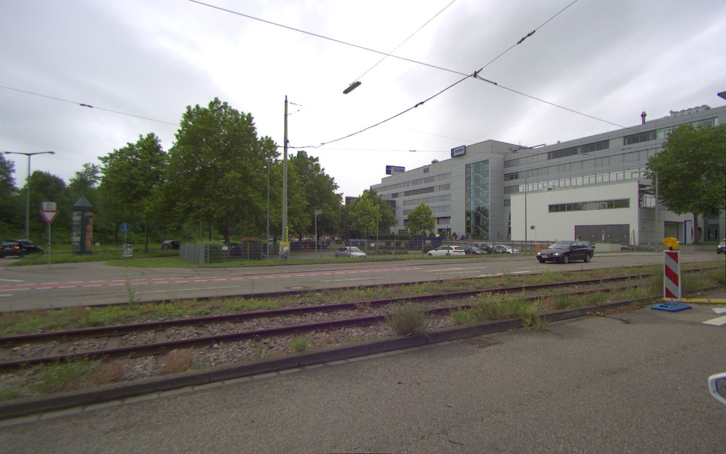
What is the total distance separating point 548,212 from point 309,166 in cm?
4587

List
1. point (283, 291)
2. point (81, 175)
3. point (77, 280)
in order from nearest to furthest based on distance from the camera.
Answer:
point (283, 291)
point (77, 280)
point (81, 175)

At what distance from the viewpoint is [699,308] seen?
8.07m

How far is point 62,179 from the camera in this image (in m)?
55.0

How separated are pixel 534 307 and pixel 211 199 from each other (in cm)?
3611

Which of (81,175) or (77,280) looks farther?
(81,175)

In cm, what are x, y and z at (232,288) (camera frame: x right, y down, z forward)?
(-400, 171, 1119)

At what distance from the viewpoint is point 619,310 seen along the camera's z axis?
8.25m

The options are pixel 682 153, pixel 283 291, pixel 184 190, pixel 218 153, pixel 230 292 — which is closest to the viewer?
pixel 230 292

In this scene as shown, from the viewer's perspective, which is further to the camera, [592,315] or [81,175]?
[81,175]

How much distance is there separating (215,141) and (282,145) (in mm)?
15578

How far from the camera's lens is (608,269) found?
1780 centimetres

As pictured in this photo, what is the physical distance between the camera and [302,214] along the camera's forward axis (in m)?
55.2

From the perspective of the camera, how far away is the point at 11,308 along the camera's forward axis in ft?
26.5

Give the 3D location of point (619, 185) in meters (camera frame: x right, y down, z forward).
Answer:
(41.06, -6.85, 60.14)

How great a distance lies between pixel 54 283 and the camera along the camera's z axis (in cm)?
1281

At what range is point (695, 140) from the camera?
5173 centimetres

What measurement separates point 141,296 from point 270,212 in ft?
95.6

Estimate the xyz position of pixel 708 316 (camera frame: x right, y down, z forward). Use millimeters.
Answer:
(6657, 1617, 7240)

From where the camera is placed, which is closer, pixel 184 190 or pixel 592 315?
pixel 592 315

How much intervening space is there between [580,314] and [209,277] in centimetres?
1318

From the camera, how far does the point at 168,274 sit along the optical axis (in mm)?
16929

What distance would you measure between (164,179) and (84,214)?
23.5 feet
